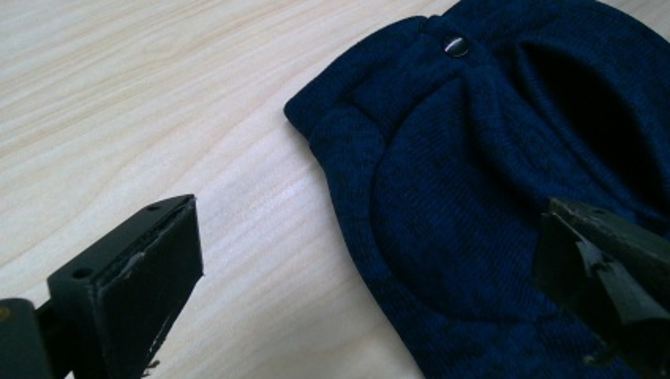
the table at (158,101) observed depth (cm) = 16.6
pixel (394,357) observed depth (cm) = 12.9
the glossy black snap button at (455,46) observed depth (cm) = 15.7
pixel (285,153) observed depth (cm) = 15.9
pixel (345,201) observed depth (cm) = 13.2
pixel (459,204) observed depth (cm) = 13.0
